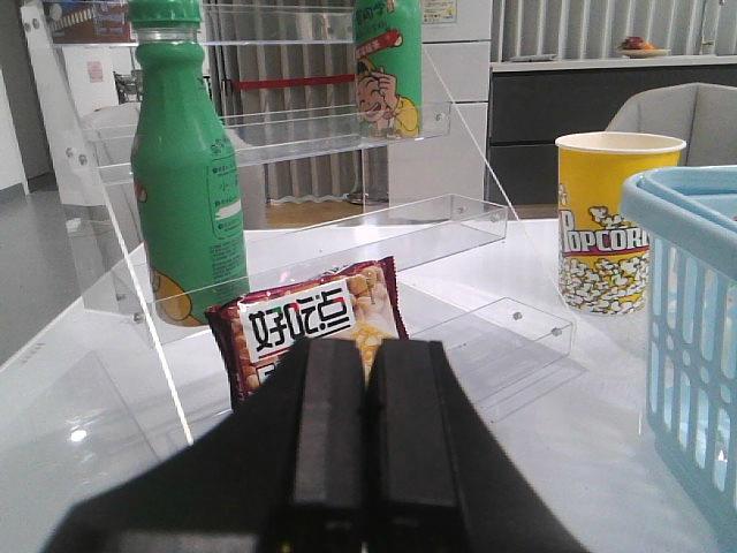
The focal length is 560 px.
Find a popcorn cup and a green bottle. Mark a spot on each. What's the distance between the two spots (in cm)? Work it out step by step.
Popcorn cup: pixel (610, 220), depth ≈ 55.7 cm
Green bottle: pixel (185, 173), depth ≈ 35.0 cm
Difference across the image ≈ 35.0 cm
Depth difference = 55.7 - 35.0 = 20.7 cm
Total distance = √(difference across the image² + depth difference²) = √(35.0² + 20.7²) = 40.7 cm
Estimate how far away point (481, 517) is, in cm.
6.5
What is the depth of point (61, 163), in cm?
45.4
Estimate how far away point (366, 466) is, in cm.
7.8
